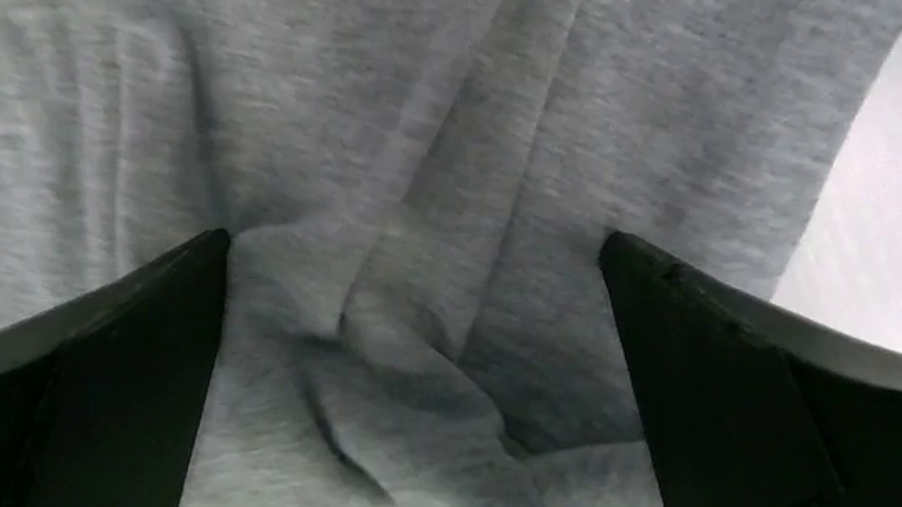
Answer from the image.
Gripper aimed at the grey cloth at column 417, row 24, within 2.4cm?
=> no
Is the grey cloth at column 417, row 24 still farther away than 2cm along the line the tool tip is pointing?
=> yes
